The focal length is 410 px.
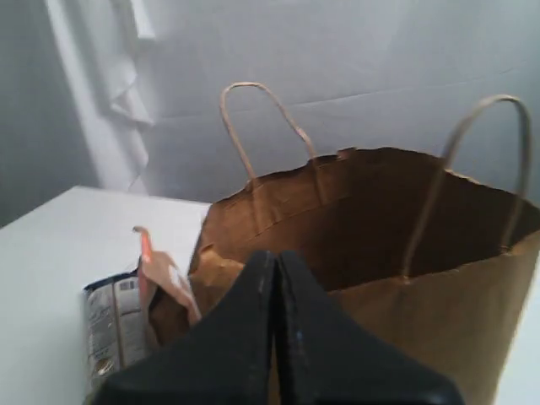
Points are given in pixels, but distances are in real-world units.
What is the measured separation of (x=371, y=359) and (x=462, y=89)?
0.888 metres

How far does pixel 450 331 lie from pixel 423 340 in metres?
0.016

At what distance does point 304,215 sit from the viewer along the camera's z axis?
16.42 inches

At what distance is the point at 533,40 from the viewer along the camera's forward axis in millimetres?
732

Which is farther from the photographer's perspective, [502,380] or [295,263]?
[502,380]

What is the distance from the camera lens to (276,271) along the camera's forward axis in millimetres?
102

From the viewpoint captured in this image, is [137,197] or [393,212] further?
[137,197]

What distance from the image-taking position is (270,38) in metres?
0.869

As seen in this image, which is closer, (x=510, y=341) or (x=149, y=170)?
(x=510, y=341)

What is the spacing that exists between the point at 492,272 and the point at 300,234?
0.674 feet

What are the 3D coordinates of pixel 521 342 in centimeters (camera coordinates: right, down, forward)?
(29.5, 18.3, 49.0)

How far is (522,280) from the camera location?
0.825 feet

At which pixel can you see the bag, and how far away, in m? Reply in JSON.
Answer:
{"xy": [380, 245], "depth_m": 0.429}

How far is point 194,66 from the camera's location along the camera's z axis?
0.923 meters

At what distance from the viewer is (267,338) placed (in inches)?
3.01

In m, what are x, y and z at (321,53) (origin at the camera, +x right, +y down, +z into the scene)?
(0.108, -0.277, 0.874)

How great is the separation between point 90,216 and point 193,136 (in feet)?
0.975

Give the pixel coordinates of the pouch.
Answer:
(160, 274)

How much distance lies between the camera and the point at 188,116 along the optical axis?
0.992 metres
